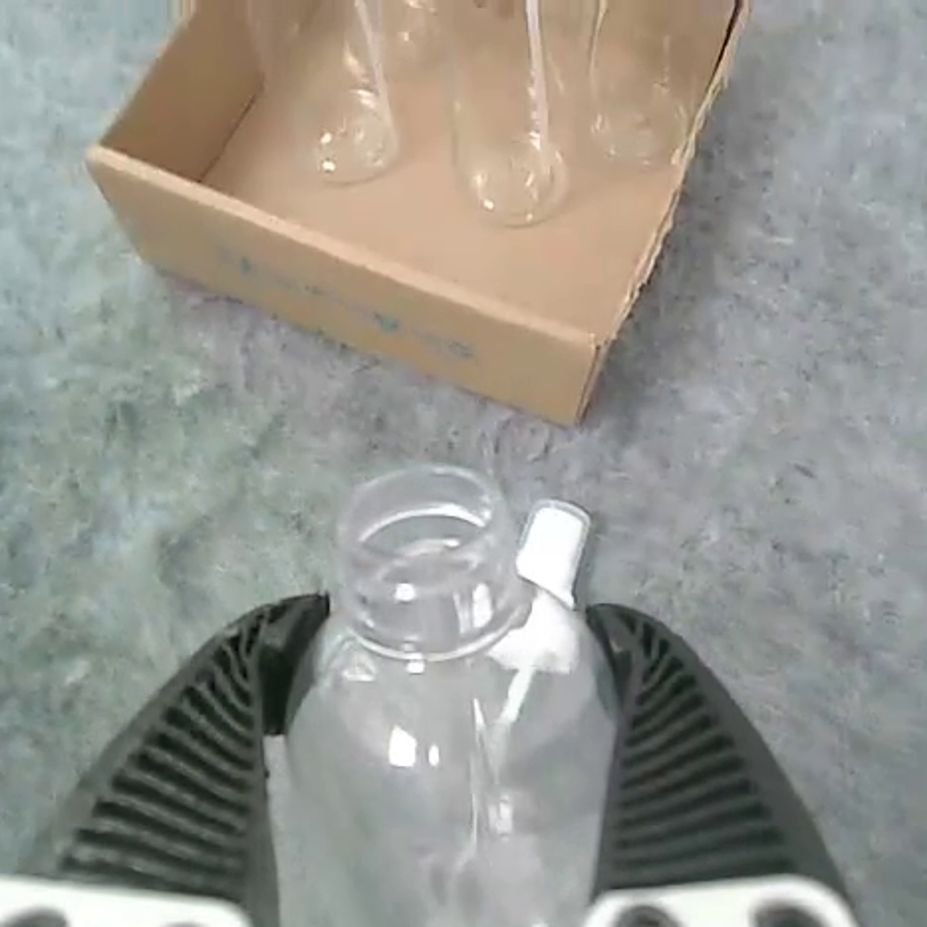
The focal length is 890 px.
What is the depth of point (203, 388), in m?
0.288
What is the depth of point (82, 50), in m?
0.349
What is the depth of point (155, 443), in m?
0.280
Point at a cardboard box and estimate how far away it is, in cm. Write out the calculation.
Position in the image: (376, 326)
Edge pixels: (172, 37), (672, 219)
Apparent span = √((672 − 172)² + (219 − 37)²) = 532 px
Actual span ≈ 16.5 cm
Distance = focal length × actual span ÷ apparent span = 890 × 16.5 ÷ 532 = 27.6 cm
